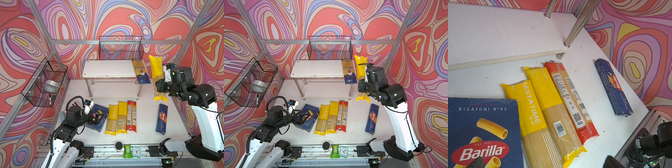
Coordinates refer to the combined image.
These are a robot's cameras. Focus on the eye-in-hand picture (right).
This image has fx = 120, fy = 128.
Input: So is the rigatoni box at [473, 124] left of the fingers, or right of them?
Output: left
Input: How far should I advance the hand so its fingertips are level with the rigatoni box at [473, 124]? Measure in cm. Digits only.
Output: 12.0
